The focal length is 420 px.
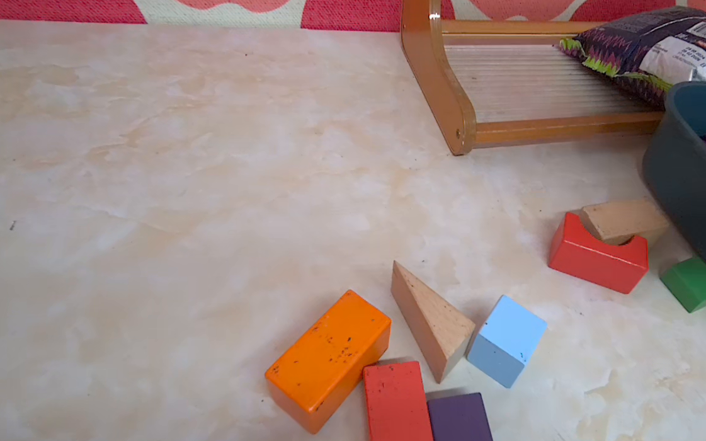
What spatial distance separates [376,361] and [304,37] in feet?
1.143

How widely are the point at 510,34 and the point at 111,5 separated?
404mm

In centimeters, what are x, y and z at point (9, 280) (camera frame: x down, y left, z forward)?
(3.3, 18.2, 27.5)

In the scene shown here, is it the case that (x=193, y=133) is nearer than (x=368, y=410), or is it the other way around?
(x=368, y=410)

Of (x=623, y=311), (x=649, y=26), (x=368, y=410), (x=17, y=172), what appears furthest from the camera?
(x=649, y=26)

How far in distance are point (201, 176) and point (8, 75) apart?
0.614 feet

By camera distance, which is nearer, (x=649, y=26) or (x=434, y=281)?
(x=434, y=281)

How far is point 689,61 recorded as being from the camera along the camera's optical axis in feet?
1.103

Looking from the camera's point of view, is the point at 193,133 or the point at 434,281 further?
the point at 193,133

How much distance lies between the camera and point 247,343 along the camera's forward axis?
24.3cm

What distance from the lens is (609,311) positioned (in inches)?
9.76

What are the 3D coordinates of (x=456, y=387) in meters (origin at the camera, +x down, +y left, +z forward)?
(0.086, -0.058, 0.220)

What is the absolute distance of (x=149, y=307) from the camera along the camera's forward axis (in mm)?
261

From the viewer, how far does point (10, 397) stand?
0.754 ft

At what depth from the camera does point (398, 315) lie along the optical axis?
0.252 meters

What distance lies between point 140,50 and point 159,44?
17mm

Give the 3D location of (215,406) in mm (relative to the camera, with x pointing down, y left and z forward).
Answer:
(87, 65, 222)

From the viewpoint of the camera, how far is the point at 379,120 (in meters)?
0.382

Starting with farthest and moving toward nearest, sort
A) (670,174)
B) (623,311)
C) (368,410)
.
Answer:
(670,174) > (623,311) > (368,410)

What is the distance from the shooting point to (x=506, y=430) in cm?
20.3

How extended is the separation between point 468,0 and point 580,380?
0.450 m

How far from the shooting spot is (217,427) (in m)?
0.215

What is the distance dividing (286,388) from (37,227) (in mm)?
198
